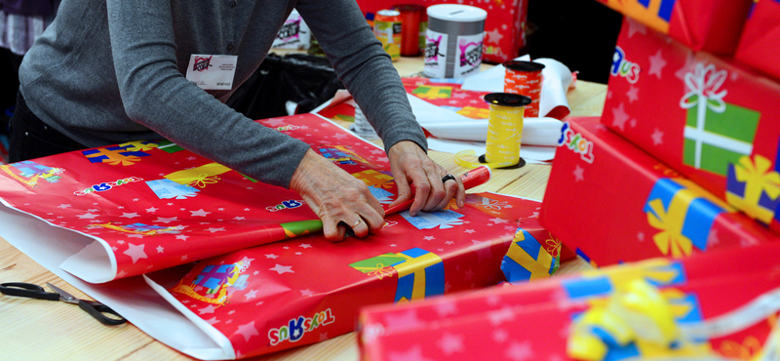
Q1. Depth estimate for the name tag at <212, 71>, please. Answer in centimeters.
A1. Approximately 156.9 centimeters.

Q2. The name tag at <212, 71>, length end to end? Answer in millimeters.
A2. Approximately 85 millimeters.

